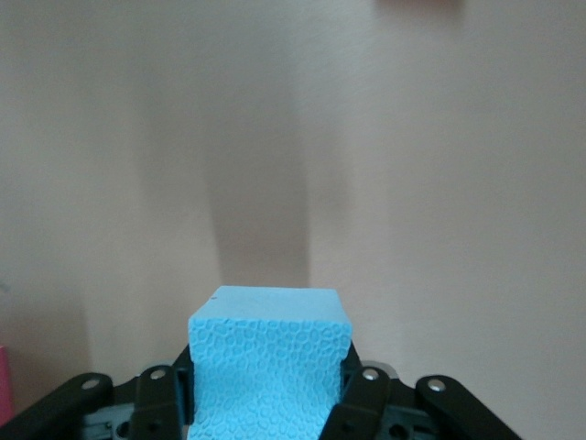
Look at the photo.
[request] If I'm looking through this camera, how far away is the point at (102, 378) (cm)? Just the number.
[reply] 11.1
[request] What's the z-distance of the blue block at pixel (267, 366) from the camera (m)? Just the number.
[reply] 0.120
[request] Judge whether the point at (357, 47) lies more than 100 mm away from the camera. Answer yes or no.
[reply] Yes
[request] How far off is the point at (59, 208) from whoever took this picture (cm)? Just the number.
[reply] 26.6
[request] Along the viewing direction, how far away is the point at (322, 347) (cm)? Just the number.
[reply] 12.1
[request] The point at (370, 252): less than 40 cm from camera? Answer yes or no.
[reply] Yes
